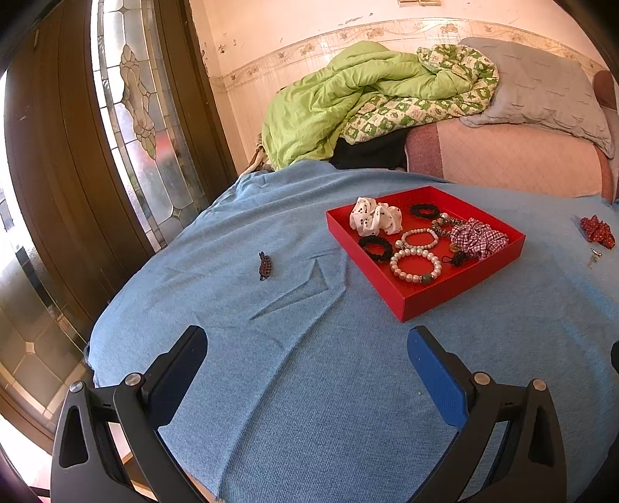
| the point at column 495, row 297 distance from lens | 21.2 centimeters |
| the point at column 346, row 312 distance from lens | 25.0 centimeters |
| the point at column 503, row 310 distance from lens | 19.3 centimeters |
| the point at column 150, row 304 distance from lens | 32.2 centimeters |
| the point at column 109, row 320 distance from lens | 31.3 centimeters |
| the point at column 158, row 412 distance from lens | 5.6 centimeters |
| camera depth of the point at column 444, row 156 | 53.5 centimeters |
